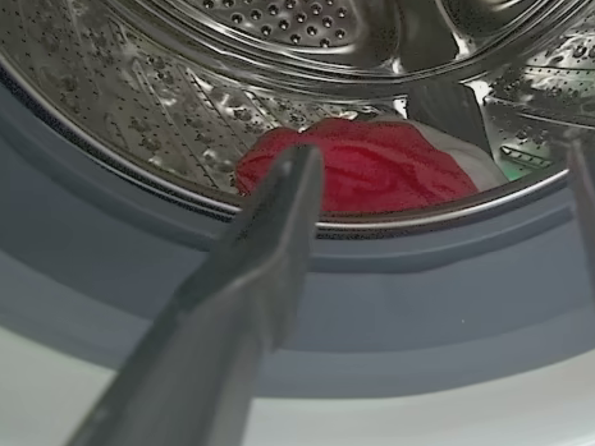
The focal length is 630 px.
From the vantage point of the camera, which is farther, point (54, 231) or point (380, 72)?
point (380, 72)

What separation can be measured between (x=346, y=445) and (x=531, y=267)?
0.116m

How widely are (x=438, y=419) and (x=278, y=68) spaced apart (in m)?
0.405

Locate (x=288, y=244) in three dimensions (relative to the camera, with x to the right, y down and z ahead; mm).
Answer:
(-1, 3, 93)

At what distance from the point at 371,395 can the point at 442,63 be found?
399 millimetres

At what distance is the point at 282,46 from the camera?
59.9cm

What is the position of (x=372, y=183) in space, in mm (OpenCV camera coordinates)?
(44, -23, 389)

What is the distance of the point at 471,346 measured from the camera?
253 millimetres

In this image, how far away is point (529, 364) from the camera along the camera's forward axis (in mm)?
260

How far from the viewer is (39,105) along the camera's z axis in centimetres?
28.2

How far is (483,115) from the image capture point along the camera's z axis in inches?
21.17

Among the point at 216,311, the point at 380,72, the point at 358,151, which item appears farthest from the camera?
the point at 380,72

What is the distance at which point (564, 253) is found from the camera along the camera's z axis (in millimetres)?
259

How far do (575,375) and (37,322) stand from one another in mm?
208

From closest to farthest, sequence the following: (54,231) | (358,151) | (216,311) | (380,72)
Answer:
1. (216,311)
2. (54,231)
3. (358,151)
4. (380,72)

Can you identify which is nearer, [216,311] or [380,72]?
[216,311]

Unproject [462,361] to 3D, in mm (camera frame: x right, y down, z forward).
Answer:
(66, 56, 260)

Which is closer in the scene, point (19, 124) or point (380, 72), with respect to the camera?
point (19, 124)

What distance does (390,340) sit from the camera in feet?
0.862

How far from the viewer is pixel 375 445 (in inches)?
12.02

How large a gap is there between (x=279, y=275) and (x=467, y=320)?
0.611 feet

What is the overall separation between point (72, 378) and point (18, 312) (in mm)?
41

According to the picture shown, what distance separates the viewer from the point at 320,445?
305 millimetres
